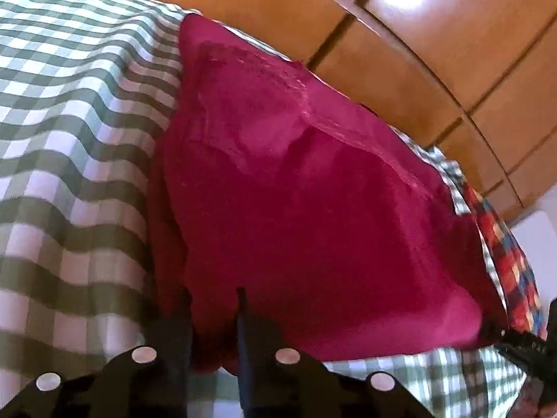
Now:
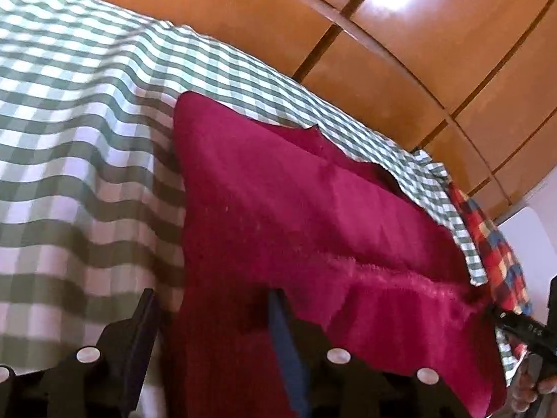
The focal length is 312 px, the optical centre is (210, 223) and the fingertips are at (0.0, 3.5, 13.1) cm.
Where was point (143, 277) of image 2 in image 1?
[123, 264]
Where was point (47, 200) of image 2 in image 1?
[26, 175]
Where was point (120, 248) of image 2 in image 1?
[102, 231]
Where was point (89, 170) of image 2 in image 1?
[75, 145]
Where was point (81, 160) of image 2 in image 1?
[68, 134]
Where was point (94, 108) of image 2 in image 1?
[88, 83]
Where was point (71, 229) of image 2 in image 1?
[49, 207]
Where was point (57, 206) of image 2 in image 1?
[36, 181]
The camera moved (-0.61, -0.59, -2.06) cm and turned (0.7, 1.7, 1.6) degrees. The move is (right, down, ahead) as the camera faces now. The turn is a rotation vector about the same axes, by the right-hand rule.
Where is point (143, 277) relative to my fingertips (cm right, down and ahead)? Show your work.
In image 1: (123, 264)
Lens distortion: small
With the camera's turn undone = (123, 264) rotated by (-0.7, -1.7, -1.6) degrees = (114, 271)
Disparity in x = 114 - 143 = -29 px
Pixels from centre = 114 - 210 = -96 px
Depth = (focal length × move right - pixels from centre × move ahead) / disparity = (312 × (-0.61) - (-96) × (-2.06)) / (-29) = (-190.32 - 197.76) / (-29) = -388.08 / (-29) = 13.4 cm
Right of the camera = (x - centre x) × depth / focal length = (143 - 210) × 13.4 / 312 = -2.9 cm
Down from the camera = (y - centre y) × depth / focal length = (277 - 223) × 13.4 / 312 = 2.3 cm
Offset = (right, down, depth) - fingertips = (-2.9, 2.3, 13.4) - (0.0, 3.5, 13.1) = (-2.9, -1.2, 0.3) cm
Would the fingertips close on that exact spot? maybe
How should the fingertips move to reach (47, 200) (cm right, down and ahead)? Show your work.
In image 1: (26, 175)
Lens distortion: too large to triangulate
Depth ≈ 14.0 cm
Right of the camera ≈ -8.1 cm
Down from the camera ≈ -1.2 cm
Offset = (right, down, depth) - fingertips = (-8.1, -1.2, 14.0) - (0.0, 3.5, 13.1) = (-8.1, -4.7, 0.9) cm
Would the fingertips close on that exact spot? no
